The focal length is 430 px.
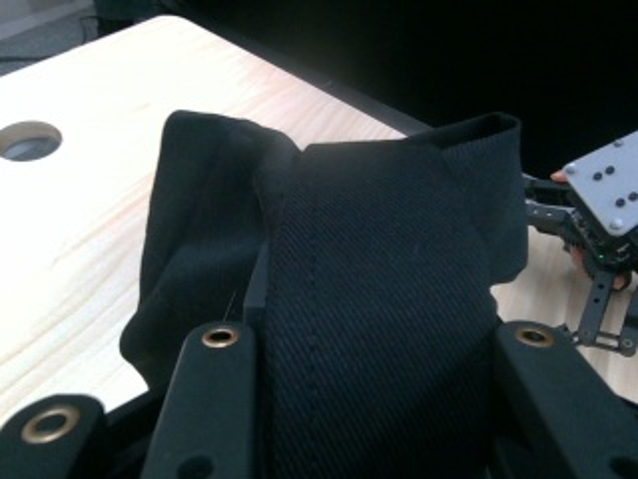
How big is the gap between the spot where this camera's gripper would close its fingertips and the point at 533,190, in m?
0.274

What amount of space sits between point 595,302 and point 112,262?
32.6 centimetres

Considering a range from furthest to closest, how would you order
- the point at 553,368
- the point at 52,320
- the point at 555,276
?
the point at 555,276 → the point at 52,320 → the point at 553,368

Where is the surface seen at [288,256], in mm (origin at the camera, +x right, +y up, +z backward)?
(-6, -3, -79)

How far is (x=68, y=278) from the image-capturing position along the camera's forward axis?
11.06 inches

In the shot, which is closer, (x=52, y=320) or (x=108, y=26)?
(x=52, y=320)

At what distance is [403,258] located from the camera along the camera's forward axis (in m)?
0.079

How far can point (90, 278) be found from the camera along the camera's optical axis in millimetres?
284

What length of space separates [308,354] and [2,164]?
363 mm

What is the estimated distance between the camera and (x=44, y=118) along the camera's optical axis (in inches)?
14.41

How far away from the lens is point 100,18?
1.364m

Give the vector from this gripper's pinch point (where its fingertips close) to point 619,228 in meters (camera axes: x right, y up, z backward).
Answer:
(0.161, 0.014, -0.131)

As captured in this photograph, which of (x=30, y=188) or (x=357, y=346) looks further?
(x=30, y=188)

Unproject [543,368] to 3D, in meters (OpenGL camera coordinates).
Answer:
(0.033, -0.019, -0.064)

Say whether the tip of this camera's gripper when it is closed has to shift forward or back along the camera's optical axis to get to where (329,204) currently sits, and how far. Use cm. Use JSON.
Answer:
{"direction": "back", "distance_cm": 2.7}

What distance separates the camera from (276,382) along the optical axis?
0.067 metres

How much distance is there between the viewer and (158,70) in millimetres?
441

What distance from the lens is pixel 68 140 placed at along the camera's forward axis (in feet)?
1.168

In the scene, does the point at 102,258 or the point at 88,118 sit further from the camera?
the point at 88,118

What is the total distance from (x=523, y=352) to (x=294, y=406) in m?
0.037

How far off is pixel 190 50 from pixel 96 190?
0.228m

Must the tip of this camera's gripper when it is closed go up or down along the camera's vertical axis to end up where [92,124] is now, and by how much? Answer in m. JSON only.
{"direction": "up", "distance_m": 0.108}

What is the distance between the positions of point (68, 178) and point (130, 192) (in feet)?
0.159

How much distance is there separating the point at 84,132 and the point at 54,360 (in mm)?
206

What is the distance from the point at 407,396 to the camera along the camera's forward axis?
0.068 m

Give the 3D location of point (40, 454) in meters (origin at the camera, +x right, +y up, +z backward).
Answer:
(-0.034, -0.026, -0.051)

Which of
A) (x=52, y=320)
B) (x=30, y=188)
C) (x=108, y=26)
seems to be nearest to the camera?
(x=52, y=320)
